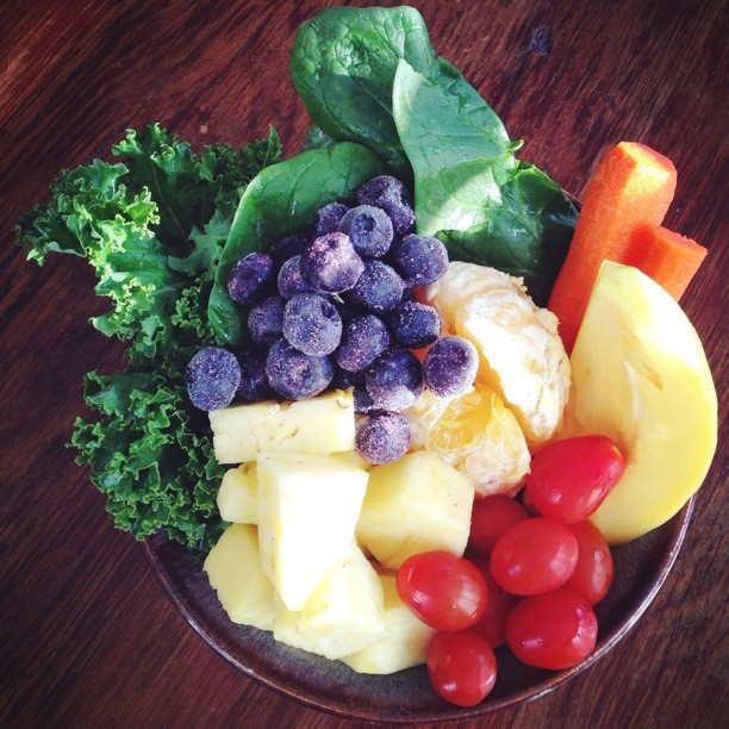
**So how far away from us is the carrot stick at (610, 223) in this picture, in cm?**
33.4 cm

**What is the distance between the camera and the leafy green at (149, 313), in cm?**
31.9 cm

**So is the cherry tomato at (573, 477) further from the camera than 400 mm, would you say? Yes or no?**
no

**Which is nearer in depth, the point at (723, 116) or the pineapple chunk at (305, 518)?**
the pineapple chunk at (305, 518)

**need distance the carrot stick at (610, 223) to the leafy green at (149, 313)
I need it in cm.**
12.9 cm

